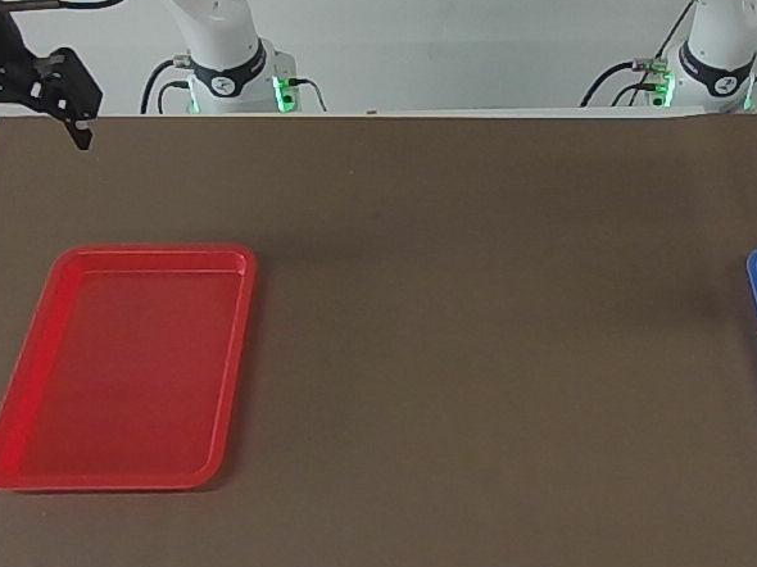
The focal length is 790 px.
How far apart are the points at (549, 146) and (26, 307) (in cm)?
76.0
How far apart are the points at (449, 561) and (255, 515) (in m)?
0.222
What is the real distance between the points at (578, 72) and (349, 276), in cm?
111.1
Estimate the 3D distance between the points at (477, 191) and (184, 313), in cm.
44.0
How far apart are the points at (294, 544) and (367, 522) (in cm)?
8.1
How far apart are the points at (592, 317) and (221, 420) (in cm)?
47.9
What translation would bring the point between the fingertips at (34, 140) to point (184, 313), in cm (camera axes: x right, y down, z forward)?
2.1, 17.5, 30.7
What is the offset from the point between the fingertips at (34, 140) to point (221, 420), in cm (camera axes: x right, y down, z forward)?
10.1, 29.5, 21.2
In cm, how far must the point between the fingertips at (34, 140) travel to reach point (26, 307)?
38.6
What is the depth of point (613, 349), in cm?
100.9
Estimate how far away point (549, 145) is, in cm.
121.7
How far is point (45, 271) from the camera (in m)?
1.047
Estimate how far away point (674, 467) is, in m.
0.918
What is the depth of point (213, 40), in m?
1.212
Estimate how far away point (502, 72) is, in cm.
197.1
